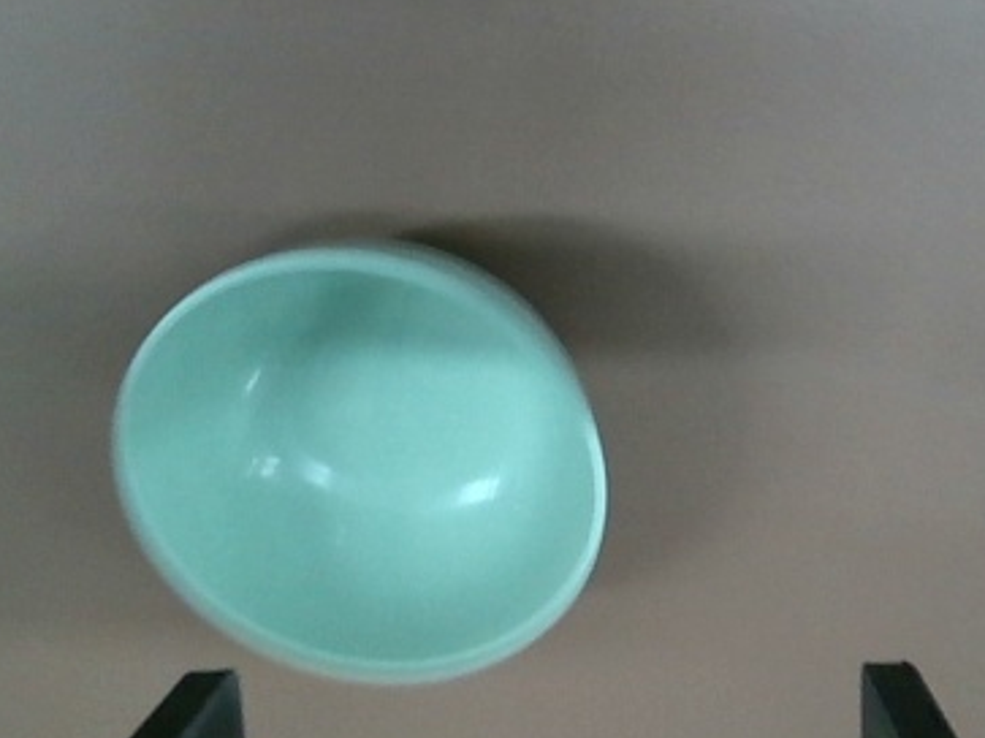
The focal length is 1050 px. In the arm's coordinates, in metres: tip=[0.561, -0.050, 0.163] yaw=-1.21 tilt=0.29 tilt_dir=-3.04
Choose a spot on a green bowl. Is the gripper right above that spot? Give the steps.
Green bowl: pixel (362, 476)
Spot straight below the gripper: (624, 285)
Offset right in the picture ~ -0.085 m
Offset up in the picture ~ -0.063 m
Picture right, in the arm's axes = (cos(yaw), sin(yaw)) = (cos(-1.21), sin(-1.21)) = (0.353, -0.936)
Picture up, in the arm's axes = (-sin(yaw), cos(yaw)) = (0.936, 0.353)
Move = offset right * picture right + offset up * picture up = -0.085 * (0.353, -0.936) + (-0.063) * (0.936, 0.353) = (-0.089, 0.057) m
Goal = tip + move = (0.561, -0.050) + (-0.089, 0.057) = (0.472, 0.007) m
Length of the move = sqrt((-0.089)**2 + 0.057**2) = 0.106 m
Lined up (within 0.02 m)? 0.106 >= 0.02, so no
